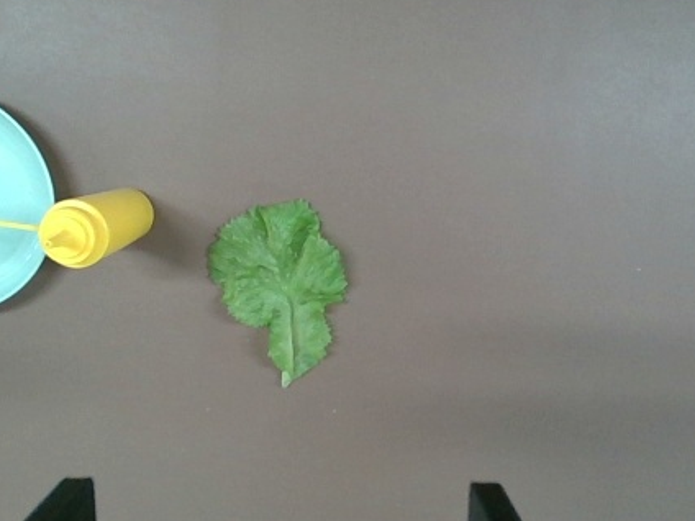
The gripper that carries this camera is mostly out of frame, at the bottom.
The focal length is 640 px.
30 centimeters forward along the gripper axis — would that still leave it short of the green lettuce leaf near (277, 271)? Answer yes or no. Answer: Yes.
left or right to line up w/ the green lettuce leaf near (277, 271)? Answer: left
